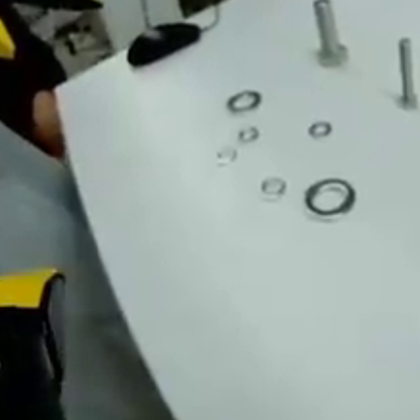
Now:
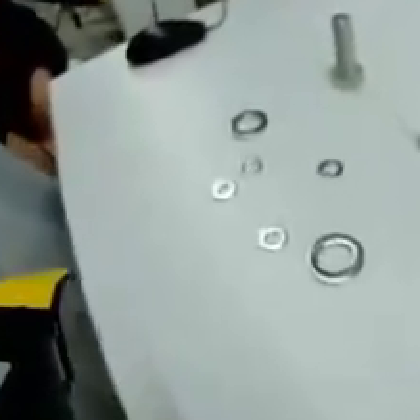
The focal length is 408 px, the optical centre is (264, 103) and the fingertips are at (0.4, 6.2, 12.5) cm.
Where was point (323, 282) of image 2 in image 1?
[318, 220]
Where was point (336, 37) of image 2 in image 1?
[319, 20]
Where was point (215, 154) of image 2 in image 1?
[214, 130]
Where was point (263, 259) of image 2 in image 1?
[262, 206]
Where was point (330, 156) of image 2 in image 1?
[319, 119]
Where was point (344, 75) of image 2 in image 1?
[329, 55]
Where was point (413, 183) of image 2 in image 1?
[397, 137]
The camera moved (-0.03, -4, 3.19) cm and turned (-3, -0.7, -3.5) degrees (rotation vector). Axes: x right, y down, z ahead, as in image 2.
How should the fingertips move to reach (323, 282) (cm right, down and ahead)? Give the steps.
Match in image 1: (318, 220)
Lens distortion: too large to triangulate
Depth by eye ~ 21.7 cm
Right of the camera ~ 3.3 cm
Down from the camera ~ 10.3 cm
From the fingertips = (right, down, depth) - fingertips = (3.3, 10.3, 21.7) - (0.4, 6.2, 12.5) = (2.9, 4.1, 9.2) cm
Is that point where the fingertips would close? no
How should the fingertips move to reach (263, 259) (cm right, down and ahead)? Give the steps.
Match in image 1: (262, 206)
Lens distortion: small
Corrected for the turn = (262, 206) rotated by (3, 0.7, 3.5) degrees = (261, 183)
Shift in y = 183 - 259 = -76 px
Pixels from centre = 183 - 103 = 80 px
Depth = (focal length * move down - pixels from centre * move ahead) / shift = (408 * (-4) - 80 * 3.19) / (-76) = (-1632 - 255.2) / (-76) = -1887.2 / (-76) = 24.8 cm
Right of the camera ~ -0.1 cm
Down from the camera ~ 10.0 cm
From the fingertips = (right, down, depth) - fingertips = (-0.1, 10.0, 24.8) - (0.4, 6.2, 12.5) = (-0.5, 3.8, 12.3) cm
Is that point where the fingertips would close? no
